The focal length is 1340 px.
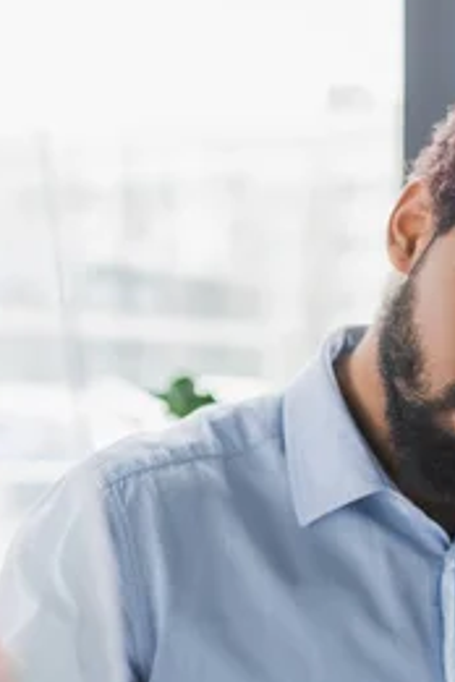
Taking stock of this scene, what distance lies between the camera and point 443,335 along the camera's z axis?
26.7 inches

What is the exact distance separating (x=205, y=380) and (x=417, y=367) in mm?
159

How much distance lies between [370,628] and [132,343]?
0.35m

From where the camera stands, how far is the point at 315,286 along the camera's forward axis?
3.69 feet

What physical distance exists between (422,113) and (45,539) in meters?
1.06

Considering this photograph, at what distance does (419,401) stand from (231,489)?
0.11 metres

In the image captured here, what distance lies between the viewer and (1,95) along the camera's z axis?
0.26 m

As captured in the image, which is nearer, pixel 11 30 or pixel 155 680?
pixel 11 30

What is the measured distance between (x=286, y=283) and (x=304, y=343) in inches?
2.1

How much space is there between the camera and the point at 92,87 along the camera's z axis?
0.30 m

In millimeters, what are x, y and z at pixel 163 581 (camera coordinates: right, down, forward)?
(-28, 106, 588)

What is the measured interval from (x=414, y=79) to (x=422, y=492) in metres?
0.65

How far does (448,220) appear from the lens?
0.69 metres

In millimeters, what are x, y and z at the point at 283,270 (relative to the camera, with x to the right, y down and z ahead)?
(44, -54, 1035)

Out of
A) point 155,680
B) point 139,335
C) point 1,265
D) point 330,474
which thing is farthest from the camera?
point 330,474

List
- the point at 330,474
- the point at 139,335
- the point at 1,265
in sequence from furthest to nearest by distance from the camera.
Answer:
the point at 330,474 → the point at 139,335 → the point at 1,265

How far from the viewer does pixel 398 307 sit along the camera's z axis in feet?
2.34

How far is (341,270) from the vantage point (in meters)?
1.21

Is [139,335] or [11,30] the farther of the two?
[139,335]

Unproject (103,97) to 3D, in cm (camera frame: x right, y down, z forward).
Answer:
(-3, -5, 30)

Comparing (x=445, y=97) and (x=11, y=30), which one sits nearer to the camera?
(x=11, y=30)

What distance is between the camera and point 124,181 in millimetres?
336

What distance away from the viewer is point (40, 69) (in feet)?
0.91
